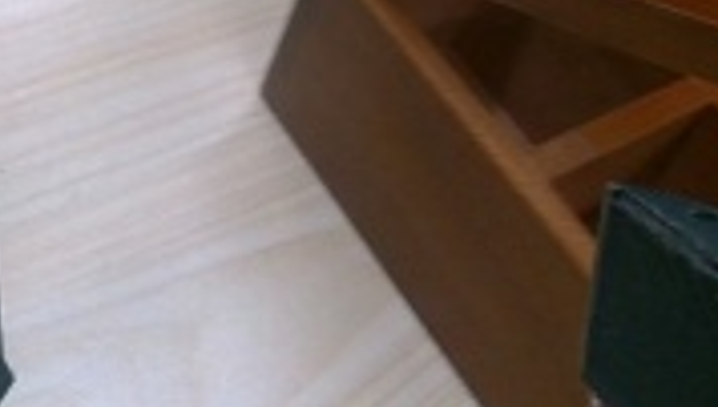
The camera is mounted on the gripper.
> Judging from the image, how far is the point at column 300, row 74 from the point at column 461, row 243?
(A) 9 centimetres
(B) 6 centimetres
B
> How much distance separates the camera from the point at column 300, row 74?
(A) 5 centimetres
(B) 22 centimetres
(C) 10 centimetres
B
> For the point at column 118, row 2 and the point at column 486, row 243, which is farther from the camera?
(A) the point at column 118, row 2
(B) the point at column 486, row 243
A
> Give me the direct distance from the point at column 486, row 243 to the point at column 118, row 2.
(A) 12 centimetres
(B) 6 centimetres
A
